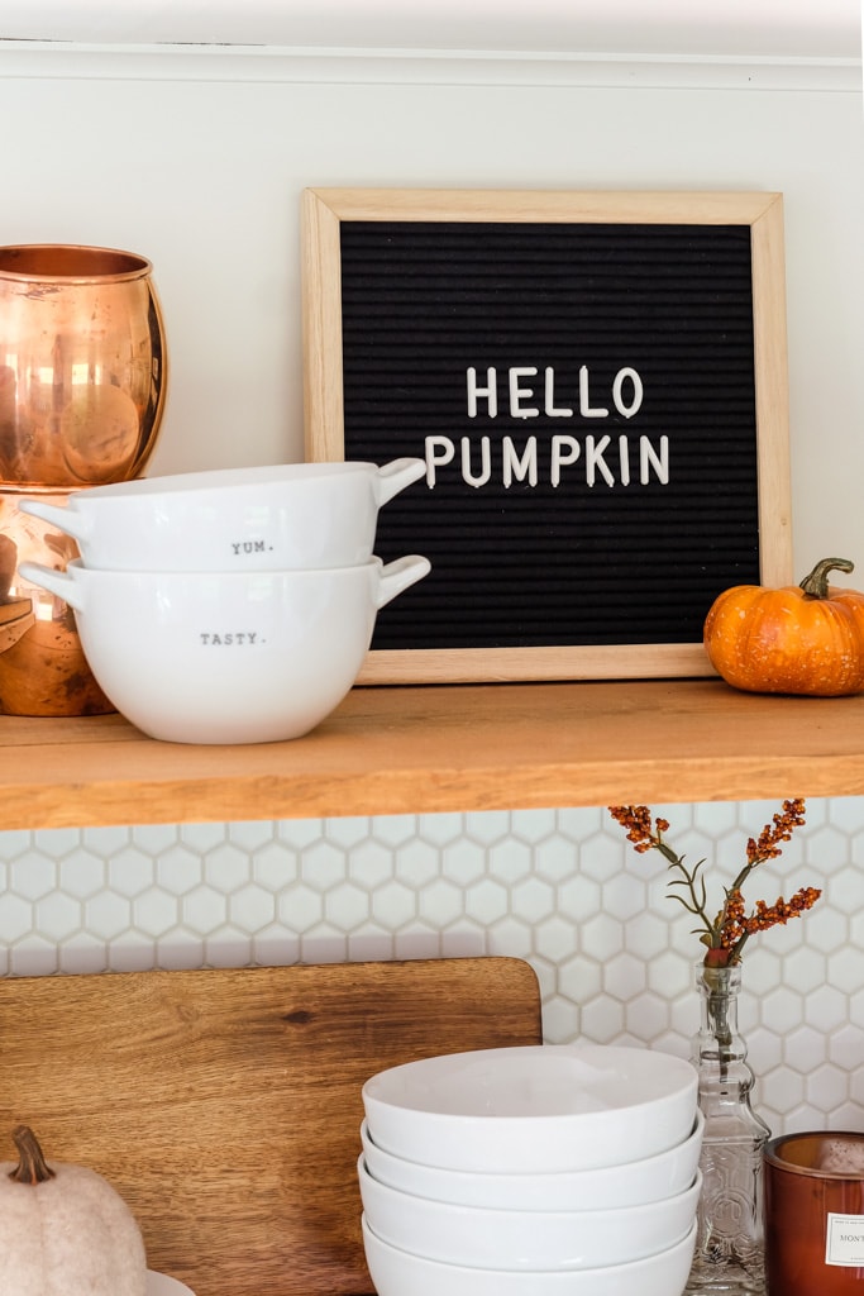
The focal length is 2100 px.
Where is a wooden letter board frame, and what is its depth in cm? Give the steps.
Pixel: (547, 219)
Edges: (485, 193), (629, 673)
Size in the image = sqrt((629 - 485)**2 + (673 - 193)**2) = 501 px
True size ~ 26.7 cm
Distance = focal length * true size / size in the image = 2100 * 26.7 / 501 = 111.9 cm
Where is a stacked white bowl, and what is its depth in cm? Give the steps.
Pixel: (229, 591)
Edges: (66, 614), (424, 560)
Size in the image = sqrt((424 - 66)**2 + (614 - 560)**2) = 362 px
True size ~ 16.3 cm
Distance = focal length * true size / size in the image = 2100 * 16.3 / 362 = 94.6 cm
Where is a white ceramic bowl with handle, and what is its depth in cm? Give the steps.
Pixel: (228, 644)
Edges: (22, 590), (368, 641)
Size in the image = sqrt((368 - 22)**2 + (641 - 590)**2) = 350 px
True size ~ 15.8 cm
Distance = focal length * true size / size in the image = 2100 * 15.8 / 350 = 94.8 cm
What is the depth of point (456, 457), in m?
1.113
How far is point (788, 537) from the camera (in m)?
1.138
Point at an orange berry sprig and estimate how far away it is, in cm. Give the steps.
Pixel: (734, 904)
Edges: (609, 810), (798, 916)
Size in the image = sqrt((798 - 609)**2 + (916 - 810)**2) = 217 px
True size ~ 11.6 cm
Distance = focal length * true size / size in the image = 2100 * 11.6 / 217 = 112.3 cm
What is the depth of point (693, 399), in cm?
113.2
